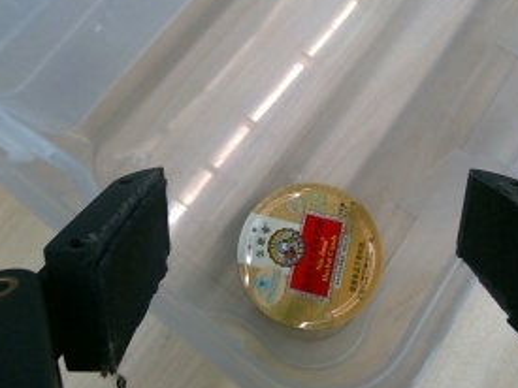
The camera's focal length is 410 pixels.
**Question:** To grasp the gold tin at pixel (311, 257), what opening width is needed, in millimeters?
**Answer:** About 69 mm

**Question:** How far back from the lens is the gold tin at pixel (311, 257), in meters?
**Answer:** About 0.196 m

